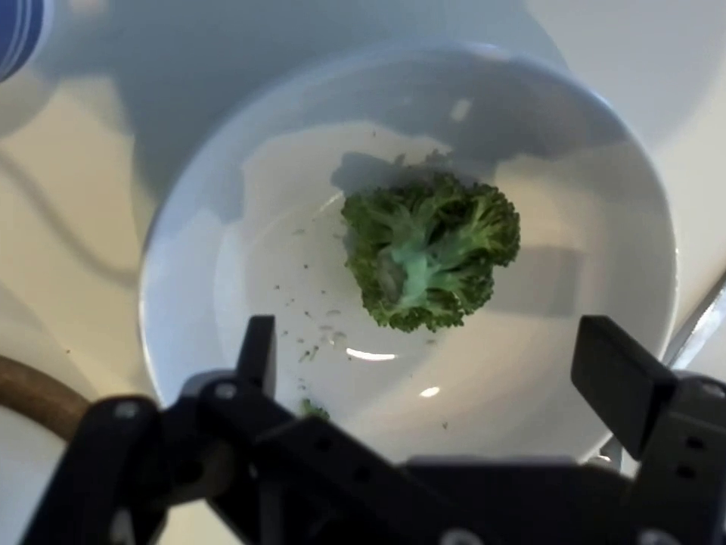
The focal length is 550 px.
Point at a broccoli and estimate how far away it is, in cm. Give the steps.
Location: (434, 228)
Edge pixels: (353, 273), (518, 231)
Size in pixels = sqrt((518 - 353)^2 + (273 - 231)^2) = 170 px
Physical size ≈ 6.2 cm
Depth = focal length * physical size / size in pixels = 550 * 6.2 / 170 = 20.1 cm
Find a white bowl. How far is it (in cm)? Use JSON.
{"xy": [357, 119], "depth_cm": 19.8}
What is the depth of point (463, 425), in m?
0.243
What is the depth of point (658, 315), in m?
0.192
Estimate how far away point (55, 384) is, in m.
0.242
